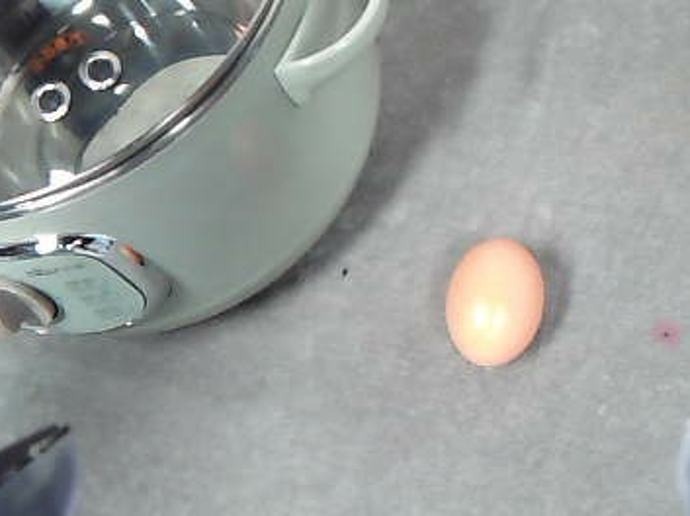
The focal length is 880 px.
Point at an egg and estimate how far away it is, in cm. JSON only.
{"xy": [493, 305], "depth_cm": 37.7}
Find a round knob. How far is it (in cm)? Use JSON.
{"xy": [12, 305], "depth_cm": 37.7}
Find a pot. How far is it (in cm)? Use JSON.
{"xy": [102, 116], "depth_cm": 49.6}
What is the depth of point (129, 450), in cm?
43.2
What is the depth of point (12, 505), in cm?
10.6
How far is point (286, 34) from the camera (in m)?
0.354
